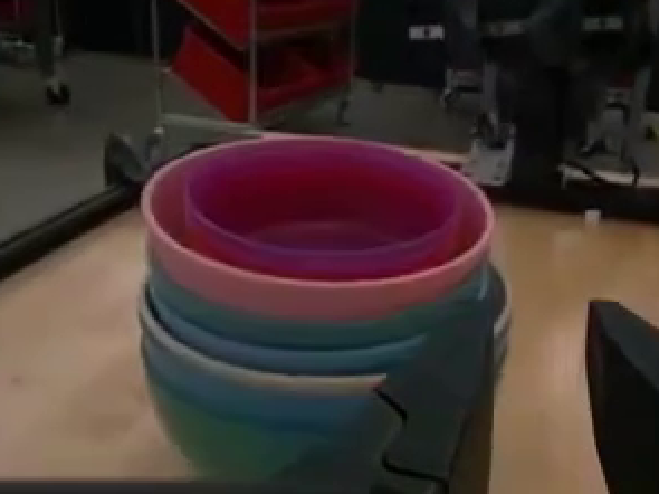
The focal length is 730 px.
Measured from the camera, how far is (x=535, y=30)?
532 mm

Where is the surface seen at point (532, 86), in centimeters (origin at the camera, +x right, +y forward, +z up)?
(19.7, 67.8, 15.7)

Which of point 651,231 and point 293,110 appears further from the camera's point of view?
point 293,110

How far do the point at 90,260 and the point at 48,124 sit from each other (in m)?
3.219

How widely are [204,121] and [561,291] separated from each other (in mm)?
2924

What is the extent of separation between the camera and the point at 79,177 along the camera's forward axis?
9.562 ft

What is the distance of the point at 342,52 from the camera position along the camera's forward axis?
3.877m

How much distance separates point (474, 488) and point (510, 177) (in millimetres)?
675

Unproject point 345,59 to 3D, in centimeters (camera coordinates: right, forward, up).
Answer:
(9.3, 390.5, 100.8)

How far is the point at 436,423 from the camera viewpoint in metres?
0.069

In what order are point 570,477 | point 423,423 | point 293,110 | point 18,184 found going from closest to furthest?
1. point 423,423
2. point 570,477
3. point 18,184
4. point 293,110

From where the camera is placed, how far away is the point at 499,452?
363mm

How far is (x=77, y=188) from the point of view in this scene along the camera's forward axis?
281.5 centimetres

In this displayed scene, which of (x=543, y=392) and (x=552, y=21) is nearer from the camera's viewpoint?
(x=543, y=392)

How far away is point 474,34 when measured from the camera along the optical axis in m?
0.558

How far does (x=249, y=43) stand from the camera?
3010 millimetres

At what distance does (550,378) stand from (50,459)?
0.867ft
